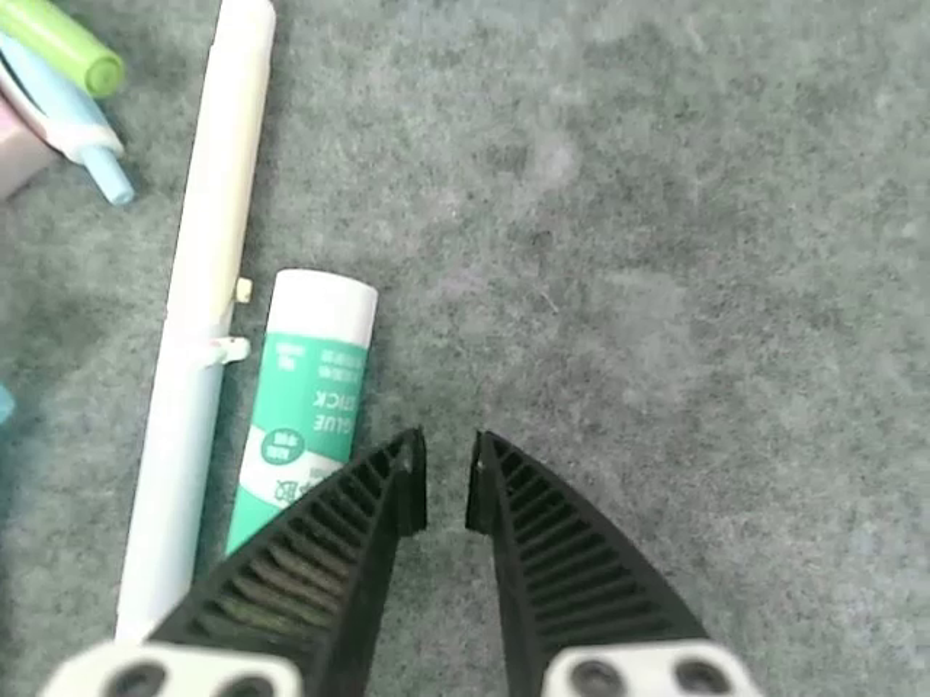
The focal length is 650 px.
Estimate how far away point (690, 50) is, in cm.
15.4
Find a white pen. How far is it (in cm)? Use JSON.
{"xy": [205, 291], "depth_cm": 12.8}
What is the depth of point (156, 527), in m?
0.12
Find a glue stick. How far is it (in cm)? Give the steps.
Pixel: (307, 394)
Endpoints: (253, 408), (354, 428)
Apparent size = √((354 − 253)² + (428 − 408)²) = 103 px
Real size ≈ 1.9 cm
Depth = focal length × real size ÷ apparent size = 650 × 1.9 ÷ 103 = 12.0 cm
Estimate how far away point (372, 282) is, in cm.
14.1
